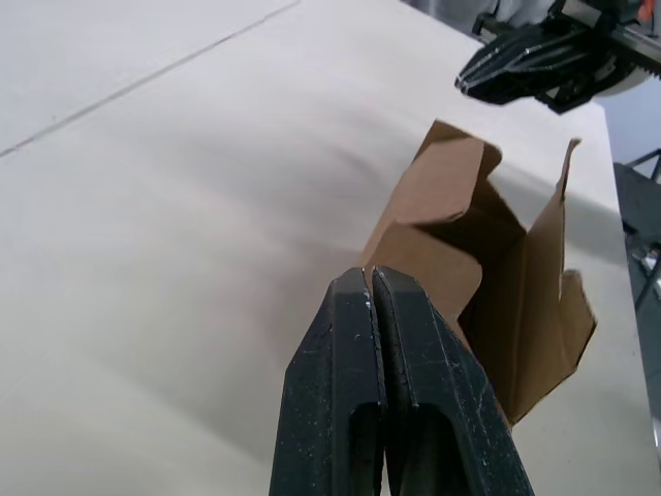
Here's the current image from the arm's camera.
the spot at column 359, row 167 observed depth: 29.3 cm.
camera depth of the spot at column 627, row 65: 19.5 cm.
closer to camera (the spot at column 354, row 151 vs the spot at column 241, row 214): The spot at column 241, row 214.
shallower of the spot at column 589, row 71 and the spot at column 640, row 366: The spot at column 589, row 71.
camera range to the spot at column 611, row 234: 35.7 cm.
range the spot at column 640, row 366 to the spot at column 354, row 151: 23.9 cm.
